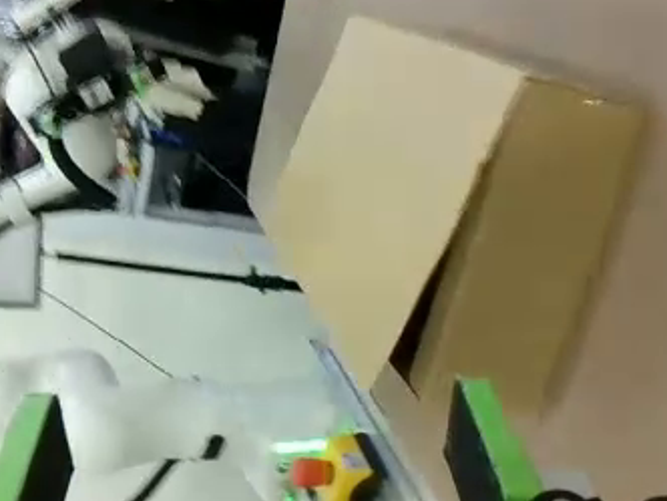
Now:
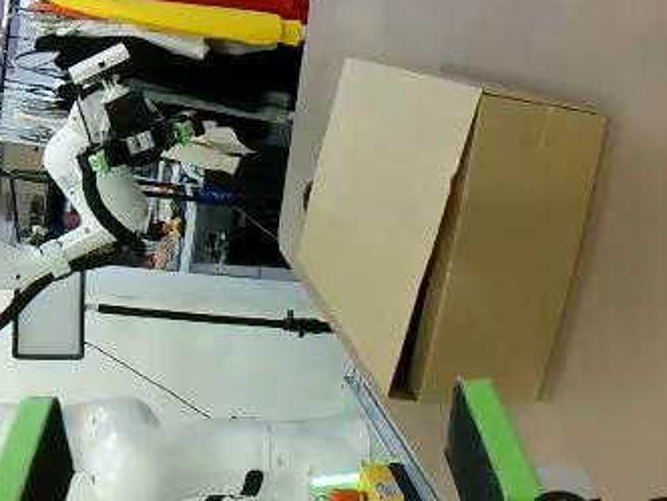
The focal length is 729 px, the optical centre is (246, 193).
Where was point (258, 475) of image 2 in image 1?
[218, 440]
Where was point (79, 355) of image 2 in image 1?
[34, 303]
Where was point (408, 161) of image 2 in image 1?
[424, 138]
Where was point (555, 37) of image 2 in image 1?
[588, 14]
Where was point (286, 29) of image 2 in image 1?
out of view
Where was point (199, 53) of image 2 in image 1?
out of view
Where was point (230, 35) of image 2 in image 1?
out of view
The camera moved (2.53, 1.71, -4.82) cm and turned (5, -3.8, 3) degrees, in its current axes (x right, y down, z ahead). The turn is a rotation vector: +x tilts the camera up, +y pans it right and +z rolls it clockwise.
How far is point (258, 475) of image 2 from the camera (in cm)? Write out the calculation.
Same point in image 1: (218, 440)
Lens distortion: too large to triangulate
Depth ~ 94.0 cm
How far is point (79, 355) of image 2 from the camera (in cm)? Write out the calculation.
Same point in image 1: (34, 303)
Lens distortion: too large to triangulate
Depth ~ 119.6 cm
